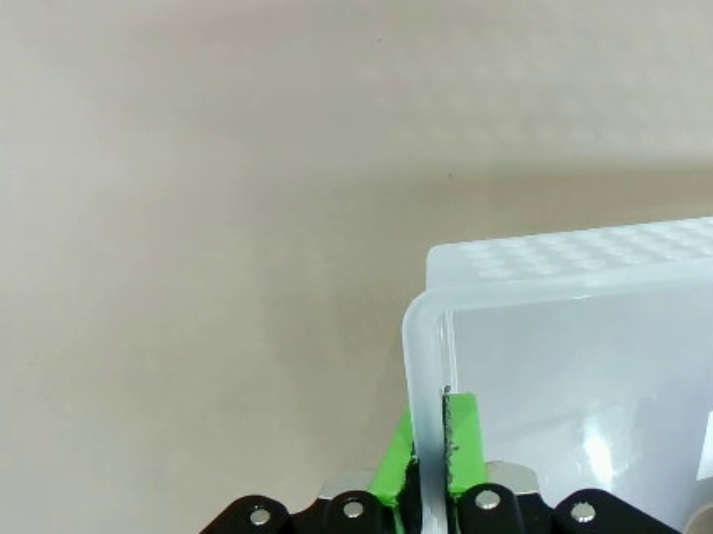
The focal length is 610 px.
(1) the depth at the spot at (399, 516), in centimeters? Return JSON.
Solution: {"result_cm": 10.7}
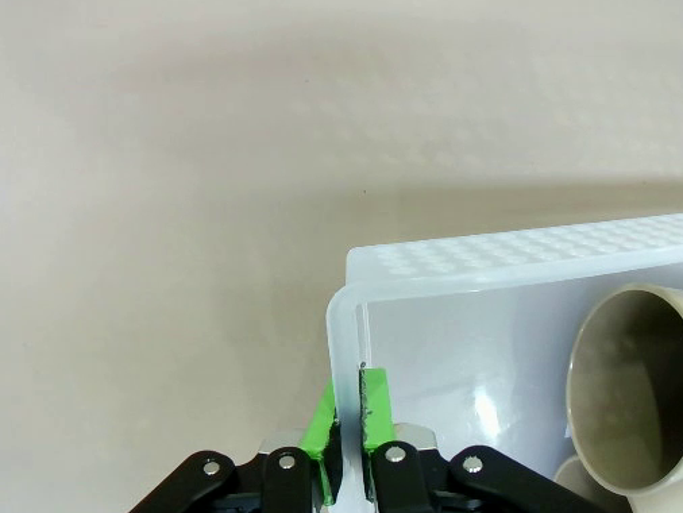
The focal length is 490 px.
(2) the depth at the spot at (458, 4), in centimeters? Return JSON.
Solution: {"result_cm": 18.3}
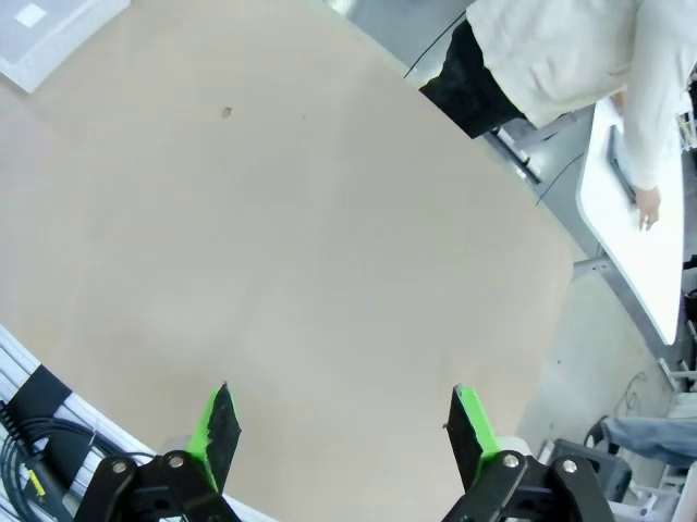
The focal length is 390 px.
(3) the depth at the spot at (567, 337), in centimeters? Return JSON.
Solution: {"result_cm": 181.0}
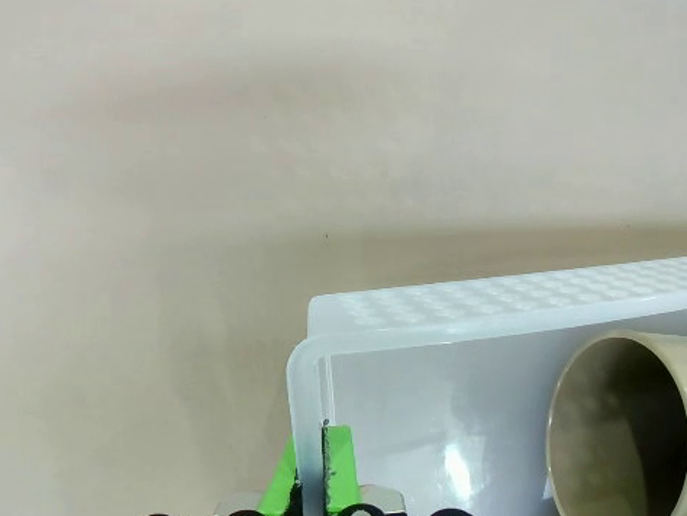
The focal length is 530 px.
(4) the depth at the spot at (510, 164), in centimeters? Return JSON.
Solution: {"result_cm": 20.7}
